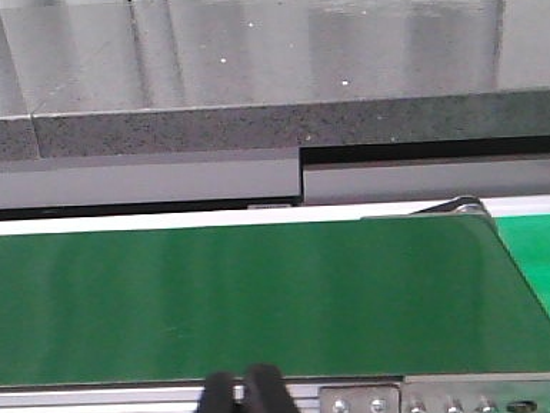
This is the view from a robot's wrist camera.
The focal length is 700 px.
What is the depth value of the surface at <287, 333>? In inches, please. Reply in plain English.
Approximately 12.7 inches.
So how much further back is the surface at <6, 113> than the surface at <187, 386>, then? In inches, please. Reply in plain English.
The gap is 11.1 inches.
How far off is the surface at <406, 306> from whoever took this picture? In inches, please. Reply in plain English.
About 13.4 inches.
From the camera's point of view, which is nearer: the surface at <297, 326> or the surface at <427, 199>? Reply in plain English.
The surface at <297, 326> is nearer the lens.
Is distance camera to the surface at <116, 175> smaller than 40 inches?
yes
